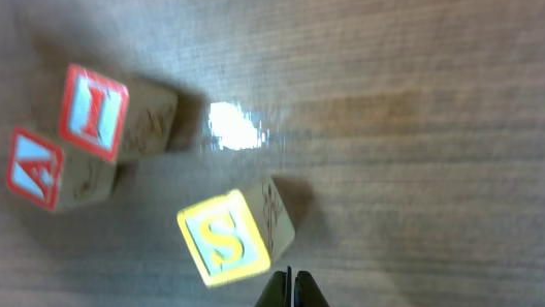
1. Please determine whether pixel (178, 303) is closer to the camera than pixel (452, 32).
No.
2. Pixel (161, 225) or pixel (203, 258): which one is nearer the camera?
Closer: pixel (203, 258)
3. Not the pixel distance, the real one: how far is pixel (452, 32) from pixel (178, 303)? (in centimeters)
approx 16.9cm
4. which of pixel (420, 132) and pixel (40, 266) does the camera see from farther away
That's pixel (40, 266).
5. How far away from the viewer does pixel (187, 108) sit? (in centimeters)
I'd say 15.2cm.
